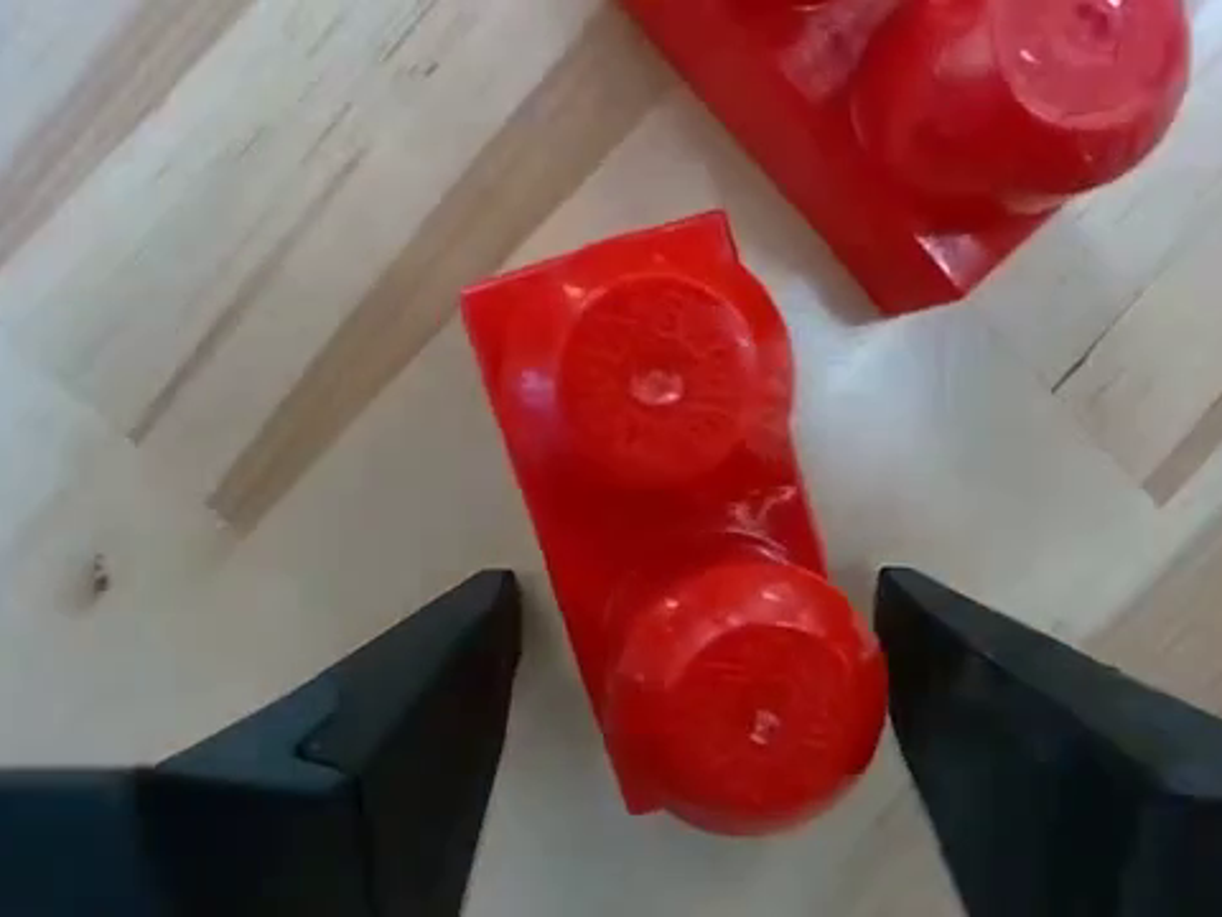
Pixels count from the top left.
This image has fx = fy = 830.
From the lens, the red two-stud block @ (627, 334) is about 7 centimetres away.
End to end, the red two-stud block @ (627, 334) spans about 5 centimetres.
